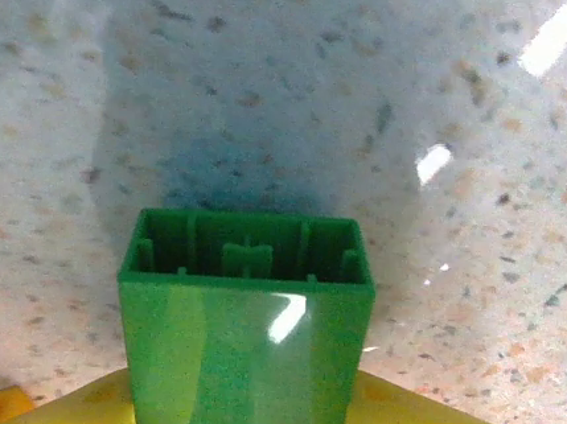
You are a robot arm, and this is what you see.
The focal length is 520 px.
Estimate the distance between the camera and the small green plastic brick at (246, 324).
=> about 0.068 m
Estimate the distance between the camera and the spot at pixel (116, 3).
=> about 0.065 m
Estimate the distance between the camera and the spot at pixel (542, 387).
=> about 0.107 m
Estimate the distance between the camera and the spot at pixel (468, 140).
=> about 0.077 m
